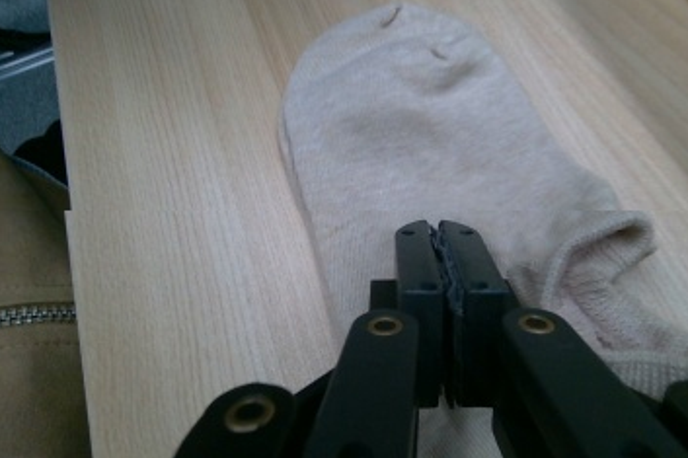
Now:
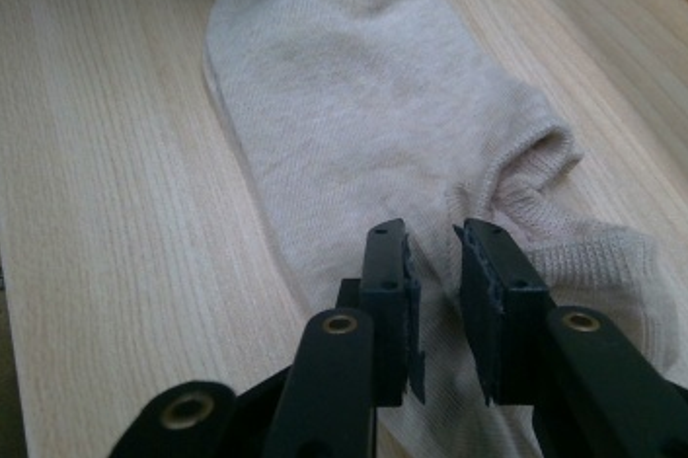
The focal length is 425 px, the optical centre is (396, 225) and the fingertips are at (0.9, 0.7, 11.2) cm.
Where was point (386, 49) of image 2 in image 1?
[452, 126]
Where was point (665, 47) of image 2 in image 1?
out of view
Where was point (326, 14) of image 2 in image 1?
[396, 91]
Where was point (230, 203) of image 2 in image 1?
[285, 261]
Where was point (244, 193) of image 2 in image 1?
[302, 252]
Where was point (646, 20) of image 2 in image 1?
out of view
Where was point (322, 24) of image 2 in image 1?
[392, 100]
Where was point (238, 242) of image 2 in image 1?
[292, 301]
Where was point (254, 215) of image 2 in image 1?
[309, 274]
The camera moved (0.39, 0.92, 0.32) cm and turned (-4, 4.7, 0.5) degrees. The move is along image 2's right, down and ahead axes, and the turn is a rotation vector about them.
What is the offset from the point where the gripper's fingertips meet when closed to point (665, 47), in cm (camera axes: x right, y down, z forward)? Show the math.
In image 1: out of view, so can't triangulate
Estimated depth ≈ 14.0 cm
Right of the camera = (x − centre x) × depth / focal length = (665 − 396) × 14.0 / 425 = 8.9 cm
Down from the camera = (y − centre y) × depth / focal length = (47 − 225) × 14.0 / 425 = -5.9 cm
Offset = (right, down, depth) − fingertips = (8.9, -5.9, 14.0) − (0.9, 0.7, 11.2) = (8.0, -6.6, 2.8) cm
If I closed now, would that point be between the fingertips? no
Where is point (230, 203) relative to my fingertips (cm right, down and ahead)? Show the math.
In image 1: (285, 261)
Lens distortion: small
With the camera's turn undone = (285, 261) rotated by (4, -4.7, -0.5) degrees = (248, 233)
Shift in y = 233 − 203 = 30 px
Pixels from centre = 233 − 225 = 8 px
Depth = (focal length × move down − pixels from centre × move ahead) / shift = (425 × 0.92 − 8 × 0.32) / 30 = (391 − 2.56) / 30 = 388.44 / 30 = 12.9 cm
Right of the camera = (x − centre x) × depth / focal length = (230 − 396) × 12.9 / 425 = -5.0 cm
Down from the camera = (y − centre y) × depth / focal length = (203 − 225) × 12.9 / 425 = -0.7 cm
Offset = (right, down, depth) − fingertips = (-5.0, -0.7, 12.9) − (0.9, 0.7, 11.2) = (-5.9, -1.4, 1.7) cm
If I closed now, would that point be between the fingertips? no
